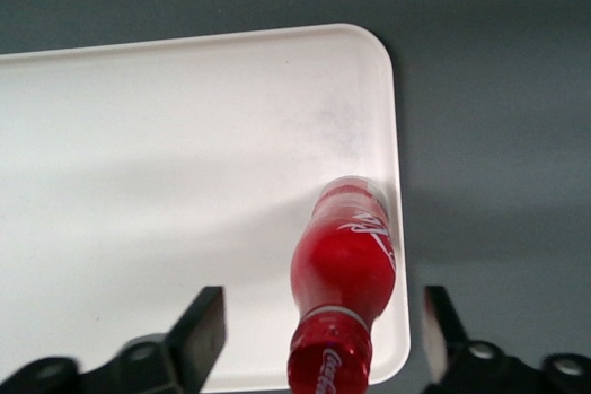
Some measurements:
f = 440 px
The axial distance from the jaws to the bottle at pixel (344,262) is 31 mm.
